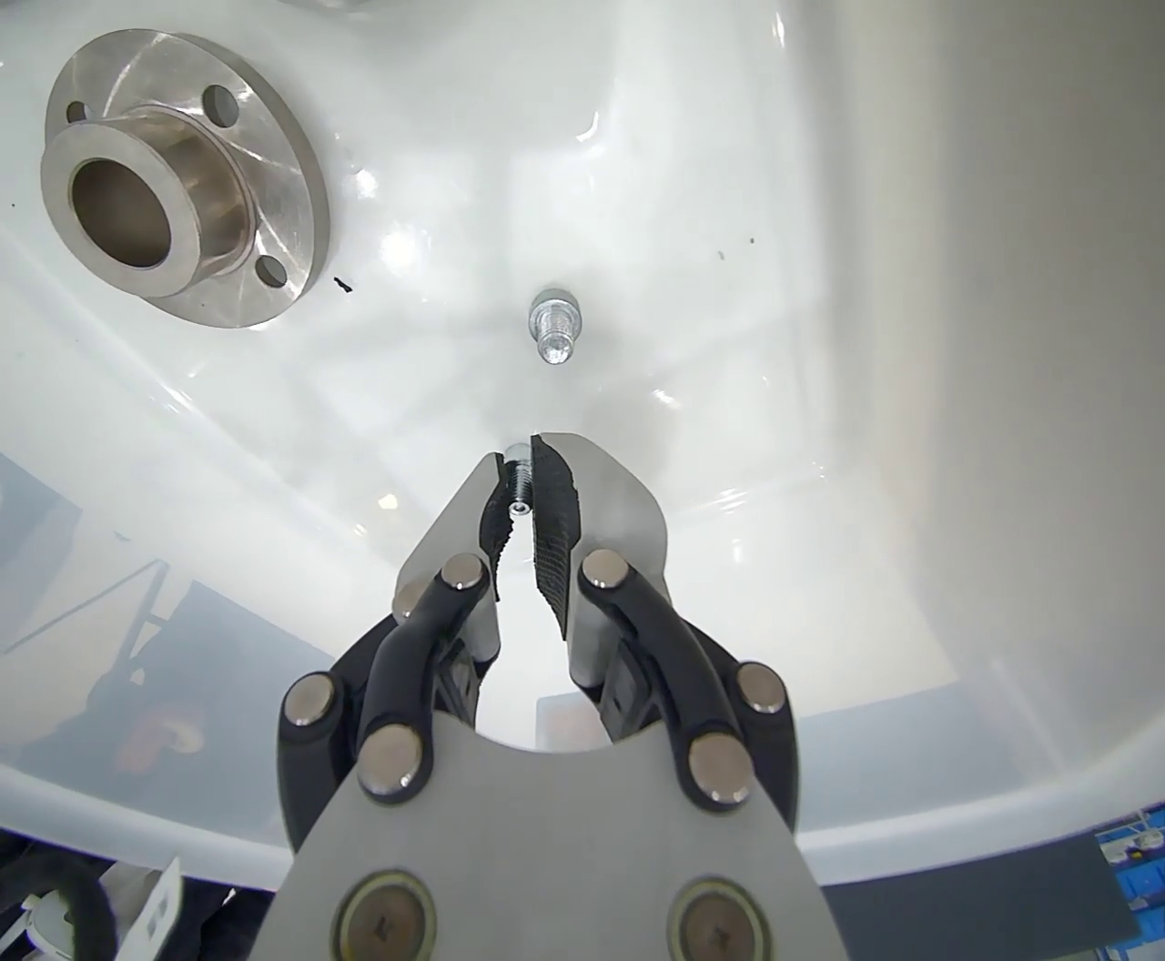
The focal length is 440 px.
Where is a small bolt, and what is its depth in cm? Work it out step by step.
Location: (556, 318)
Opposite edges: (555, 289), (555, 364)
Span in pixels = 364 − 289 = 75 px
Physical span ≈ 1.8 cm
Distance from the camera = focal length × physical span ÷ span in pixels = 440 × 1.8 ÷ 75 = 10.6 cm
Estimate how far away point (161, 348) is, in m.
0.12
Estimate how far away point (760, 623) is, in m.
0.21
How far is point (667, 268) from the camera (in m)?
0.10
